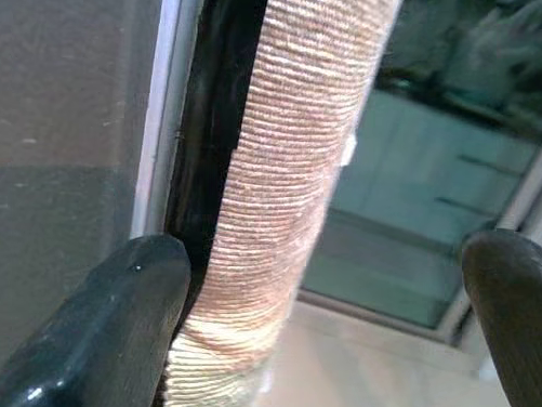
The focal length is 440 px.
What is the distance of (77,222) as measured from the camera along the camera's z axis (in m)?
0.111

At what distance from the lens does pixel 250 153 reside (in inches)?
3.69

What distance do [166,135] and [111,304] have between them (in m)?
0.048

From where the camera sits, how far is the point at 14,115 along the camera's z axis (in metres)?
0.096

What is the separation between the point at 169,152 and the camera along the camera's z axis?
108mm

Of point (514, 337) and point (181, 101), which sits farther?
point (181, 101)

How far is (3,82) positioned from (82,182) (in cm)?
2.6

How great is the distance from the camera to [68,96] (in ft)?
0.313

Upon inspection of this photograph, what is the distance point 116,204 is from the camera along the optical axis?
0.364 ft

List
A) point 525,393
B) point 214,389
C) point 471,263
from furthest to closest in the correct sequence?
point 214,389, point 471,263, point 525,393

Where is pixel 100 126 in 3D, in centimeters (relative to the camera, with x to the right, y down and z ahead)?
(-3.8, -1.7, 10.0)

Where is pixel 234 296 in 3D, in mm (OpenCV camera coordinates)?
(-10, 25, 117)

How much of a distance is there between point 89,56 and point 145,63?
1.1cm

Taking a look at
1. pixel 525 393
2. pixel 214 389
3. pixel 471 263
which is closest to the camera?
pixel 525 393

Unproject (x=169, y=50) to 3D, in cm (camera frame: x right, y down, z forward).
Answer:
(-2.2, -3.3, 9.5)

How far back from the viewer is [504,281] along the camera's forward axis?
0.273ft

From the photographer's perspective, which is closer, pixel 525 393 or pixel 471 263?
pixel 525 393

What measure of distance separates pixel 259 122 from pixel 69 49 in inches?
1.59

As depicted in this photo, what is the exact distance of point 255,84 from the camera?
0.284 feet

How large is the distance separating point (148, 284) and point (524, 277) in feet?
0.225

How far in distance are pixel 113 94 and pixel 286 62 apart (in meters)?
0.039

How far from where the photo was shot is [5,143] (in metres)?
0.099

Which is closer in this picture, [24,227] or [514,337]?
[514,337]
